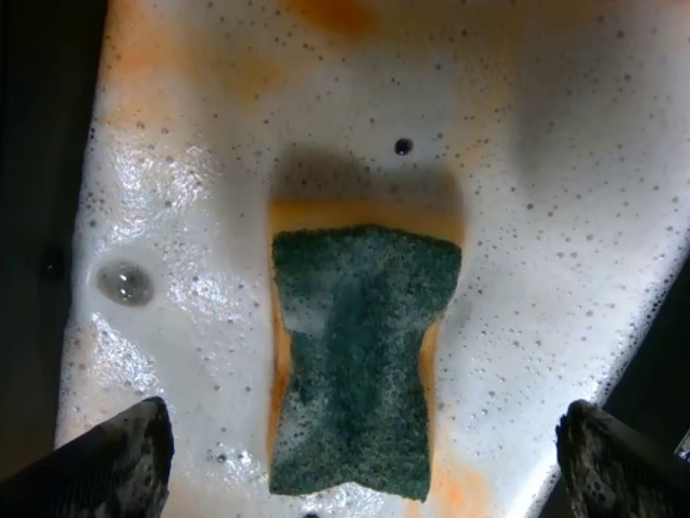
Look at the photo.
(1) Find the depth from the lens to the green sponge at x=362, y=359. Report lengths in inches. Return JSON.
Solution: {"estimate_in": 5}
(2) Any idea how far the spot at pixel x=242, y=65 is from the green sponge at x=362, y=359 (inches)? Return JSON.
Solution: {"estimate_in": 3}
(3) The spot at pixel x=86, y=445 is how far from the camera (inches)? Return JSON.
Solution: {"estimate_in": 3}
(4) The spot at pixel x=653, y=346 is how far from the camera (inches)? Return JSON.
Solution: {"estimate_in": 6}
